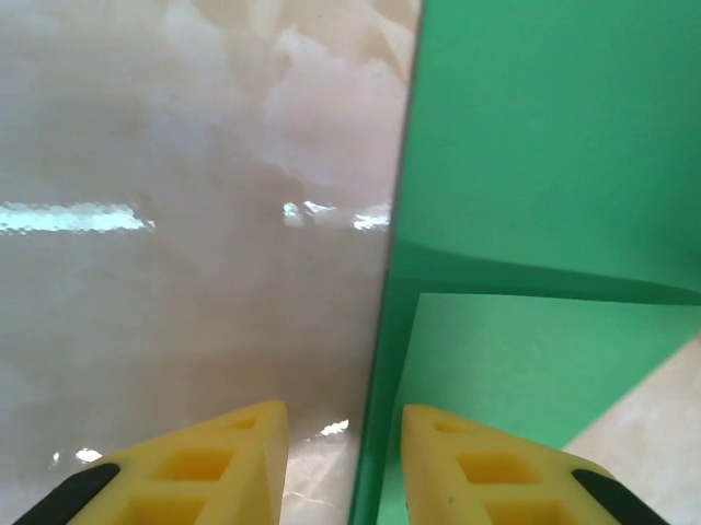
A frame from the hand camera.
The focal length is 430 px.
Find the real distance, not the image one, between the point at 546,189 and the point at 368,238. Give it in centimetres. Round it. Approximately 5 centimetres.
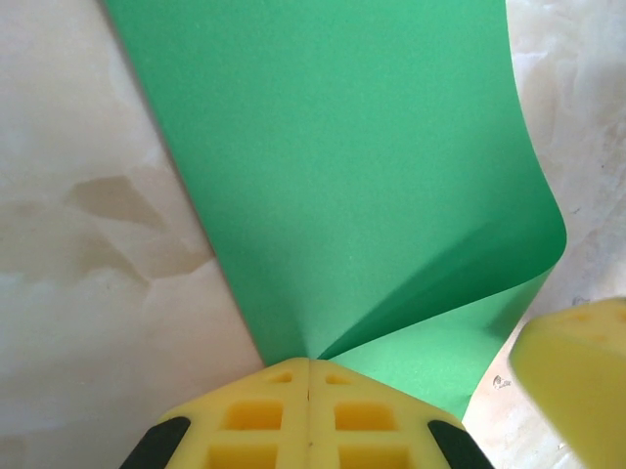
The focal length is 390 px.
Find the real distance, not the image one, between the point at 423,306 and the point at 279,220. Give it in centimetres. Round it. Approximately 5 centimetres.
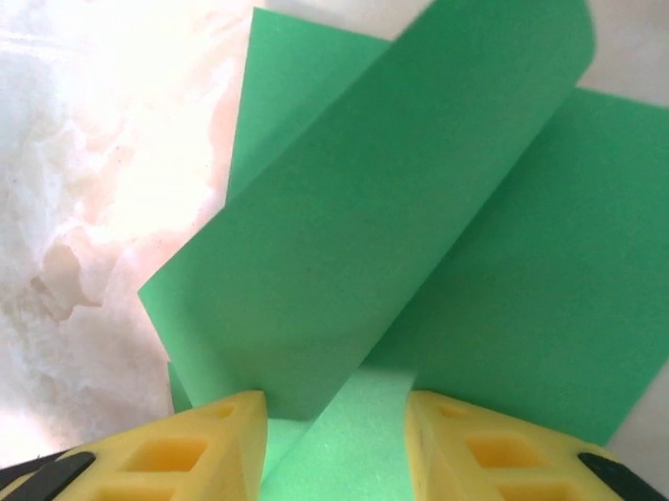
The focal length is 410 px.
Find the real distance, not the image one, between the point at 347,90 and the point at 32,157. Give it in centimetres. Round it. Approximately 12 centimetres.
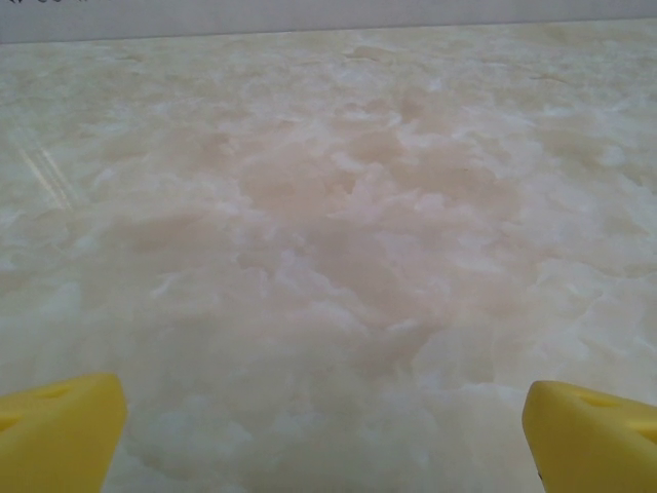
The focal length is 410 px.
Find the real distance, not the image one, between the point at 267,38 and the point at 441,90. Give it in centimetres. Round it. Approximately 18 centimetres.
